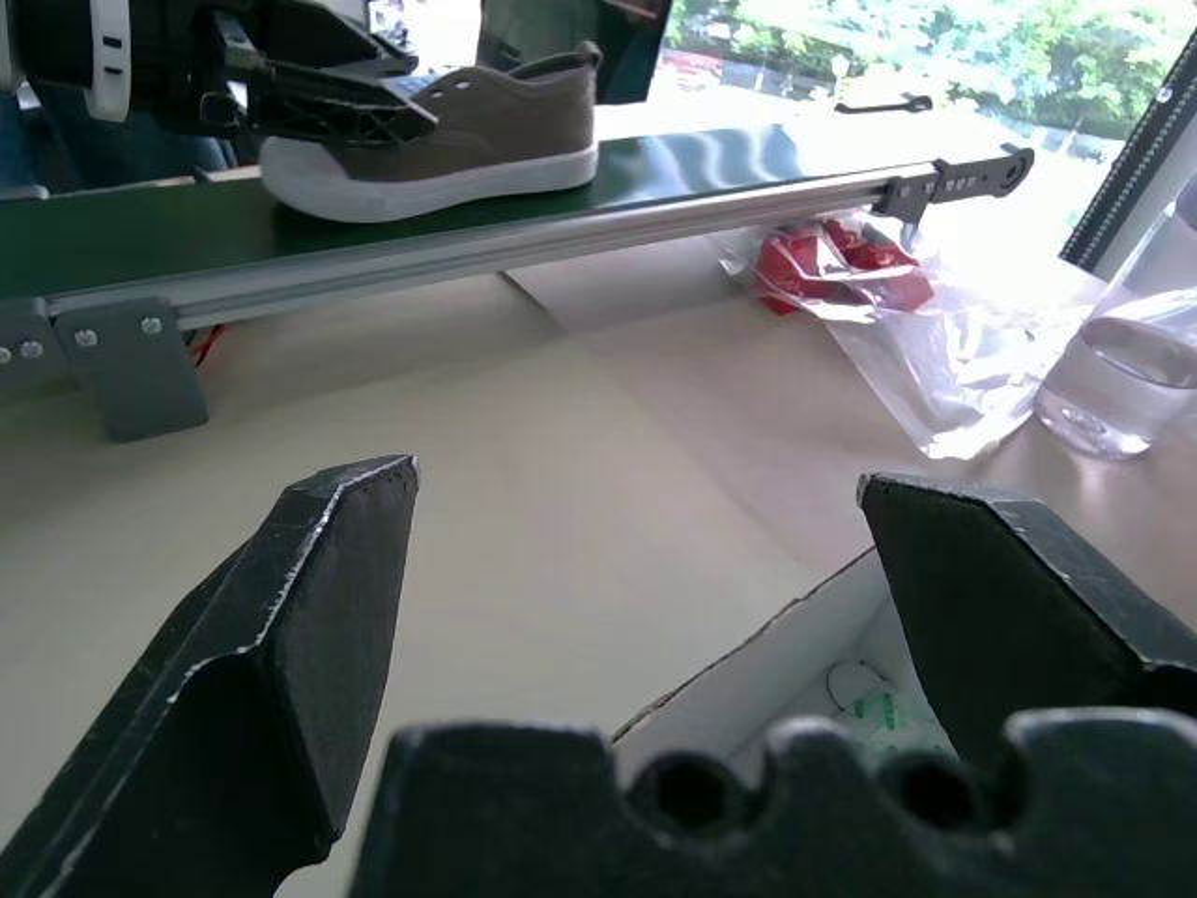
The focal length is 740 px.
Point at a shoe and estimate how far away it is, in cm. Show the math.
Pixel: (513, 131)
Edges: (262, 181), (594, 111)
Size in pixels = √((594 - 262)² + (181 - 111)²) = 339 px
Physical size ≈ 15.9 cm
Depth = focal length · physical size / size in pixels = 740 · 15.9 / 339 = 34.7 cm
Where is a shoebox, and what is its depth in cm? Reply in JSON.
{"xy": [833, 655], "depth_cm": 26.1}
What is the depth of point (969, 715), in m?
0.077
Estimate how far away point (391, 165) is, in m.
0.320
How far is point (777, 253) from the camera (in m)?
0.432
